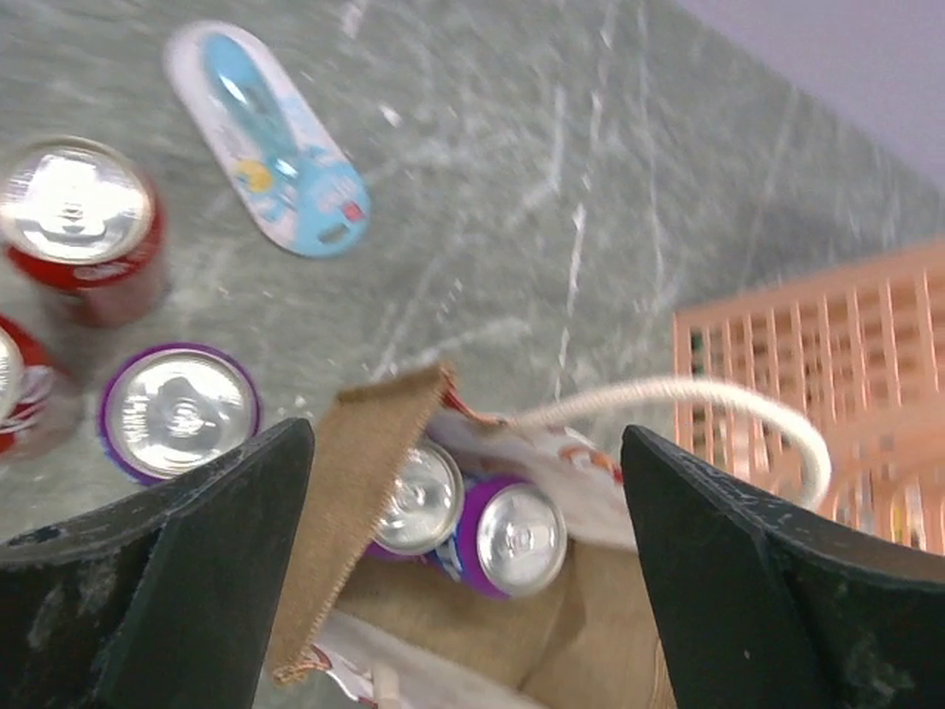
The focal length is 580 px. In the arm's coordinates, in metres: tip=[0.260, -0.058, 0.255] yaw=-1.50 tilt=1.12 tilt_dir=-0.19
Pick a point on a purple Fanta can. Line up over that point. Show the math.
Purple Fanta can: pixel (507, 547)
Spot straight below the gripper: (296, 451)
Offset right in the picture ~ 0.086 m
Offset up in the picture ~ -0.049 m
Picture right, in the arm's axes = (cos(yaw), sin(yaw)) = (cos(-1.50), sin(-1.50)) = (0.071, -0.997)
Picture up, in the arm's axes = (-sin(yaw), cos(yaw)) = (0.997, 0.071)
Move = offset right * picture right + offset up * picture up = 0.086 * (0.071, -0.997) + (-0.049) * (0.997, 0.071) = (-0.043, -0.089) m
New position = tip + move = (0.260, -0.058) + (-0.043, -0.089) = (0.217, -0.147) m
Distance to move = sqrt((-0.043)**2 + (-0.089)**2) = 0.099 m
Lined up to begin with (within 0.02 m)? 0.099 >= 0.02, so no
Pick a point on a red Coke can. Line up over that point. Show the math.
Red Coke can: pixel (80, 210)
Spot straight below the gripper: (296, 451)
Offset right in the picture ~ -0.113 m
Offset up in the picture ~ 0.091 m
Picture right, in the arm's axes = (cos(yaw), sin(yaw)) = (cos(-1.50), sin(-1.50)) = (0.071, -0.997)
Picture up, in the arm's axes = (-sin(yaw), cos(yaw)) = (0.997, 0.071)
Move = offset right * picture right + offset up * picture up = -0.113 * (0.071, -0.997) + 0.091 * (0.997, 0.071) = (0.083, 0.119) m
New position = tip + move = (0.260, -0.058) + (0.083, 0.119) = (0.343, 0.061) m
Distance to move = sqrt(0.083**2 + 0.119**2) = 0.145 m
Lined up to begin with (within 0.02 m)? 0.145 >= 0.02, so no
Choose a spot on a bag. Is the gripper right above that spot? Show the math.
Bag: pixel (408, 638)
Spot straight below the gripper: (296, 451)
Offset right in the picture ~ 0.077 m
Offset up in the picture ~ -0.120 m
Picture right, in the arm's axes = (cos(yaw), sin(yaw)) = (cos(-1.50), sin(-1.50)) = (0.071, -0.997)
Picture up, in the arm's axes = (-sin(yaw), cos(yaw)) = (0.997, 0.071)
Move = offset right * picture right + offset up * picture up = 0.077 * (0.071, -0.997) + (-0.120) * (0.997, 0.071) = (-0.114, -0.085) m
New position = tip + move = (0.260, -0.058) + (-0.114, -0.085) = (0.146, -0.143) m
Distance to move = sqrt((-0.114)**2 + (-0.085)**2) = 0.142 m
Lined up (within 0.02 m)? 0.142 >= 0.02, so no
